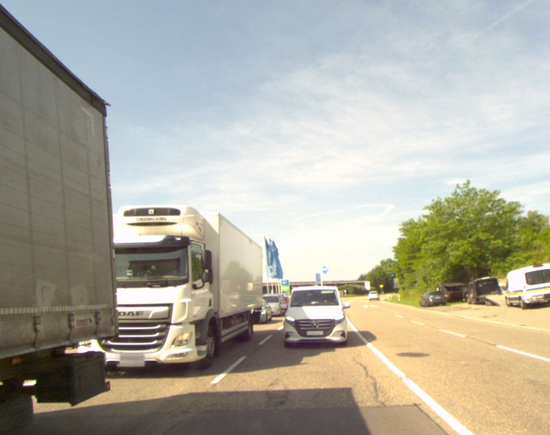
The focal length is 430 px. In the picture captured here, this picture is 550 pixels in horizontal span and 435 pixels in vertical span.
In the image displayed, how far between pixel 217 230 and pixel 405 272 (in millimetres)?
63370

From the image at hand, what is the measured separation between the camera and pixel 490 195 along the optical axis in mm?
43517

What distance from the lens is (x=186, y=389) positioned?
779 centimetres

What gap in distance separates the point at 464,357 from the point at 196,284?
7.24 metres

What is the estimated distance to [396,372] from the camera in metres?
8.77

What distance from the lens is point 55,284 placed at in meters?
4.32

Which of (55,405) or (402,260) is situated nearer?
(55,405)

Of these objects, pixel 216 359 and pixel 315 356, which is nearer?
pixel 216 359

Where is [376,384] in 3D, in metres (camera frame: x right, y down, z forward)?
(1.91, 3.13, 7.63)

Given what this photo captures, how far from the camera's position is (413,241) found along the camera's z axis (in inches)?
2439

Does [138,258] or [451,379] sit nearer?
[451,379]

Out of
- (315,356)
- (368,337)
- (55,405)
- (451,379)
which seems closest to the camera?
(55,405)

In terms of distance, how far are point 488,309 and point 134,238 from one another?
95.2 ft

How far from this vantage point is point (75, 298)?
4568 millimetres

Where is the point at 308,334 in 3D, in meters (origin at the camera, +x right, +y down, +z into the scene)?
(0.94, 3.30, 11.81)

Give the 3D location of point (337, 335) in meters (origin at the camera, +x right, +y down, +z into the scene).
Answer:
(1.87, 3.52, 12.43)

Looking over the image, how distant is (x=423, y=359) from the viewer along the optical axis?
1028 cm

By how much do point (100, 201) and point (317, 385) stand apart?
498 centimetres

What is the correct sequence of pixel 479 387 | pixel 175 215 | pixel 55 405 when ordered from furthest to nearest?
1. pixel 175 215
2. pixel 479 387
3. pixel 55 405

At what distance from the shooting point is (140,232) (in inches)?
386

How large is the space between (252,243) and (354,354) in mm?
5719

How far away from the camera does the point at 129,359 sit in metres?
8.48

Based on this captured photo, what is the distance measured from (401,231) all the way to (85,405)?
2579 inches
